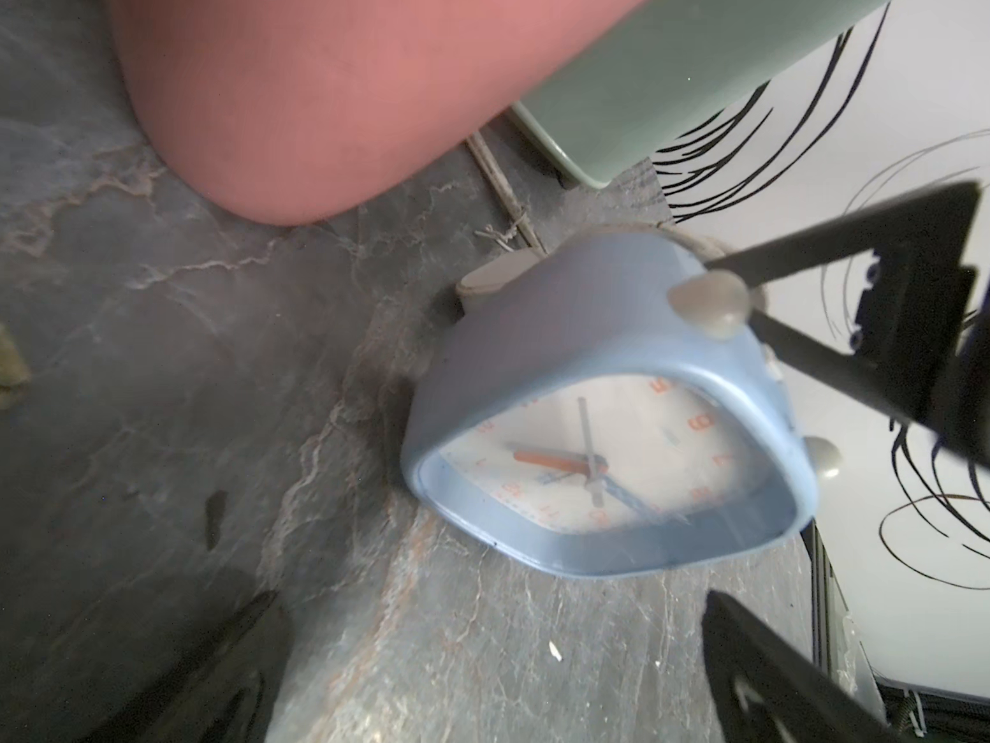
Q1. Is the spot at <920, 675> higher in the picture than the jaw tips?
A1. No.

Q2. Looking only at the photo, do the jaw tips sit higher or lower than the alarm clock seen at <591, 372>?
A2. Lower.

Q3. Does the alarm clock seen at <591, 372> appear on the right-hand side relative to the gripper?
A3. Yes.

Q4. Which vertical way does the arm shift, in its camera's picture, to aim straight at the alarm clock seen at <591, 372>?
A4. Up.

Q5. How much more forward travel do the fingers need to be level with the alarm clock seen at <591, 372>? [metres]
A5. Roughly 0.006 meters.

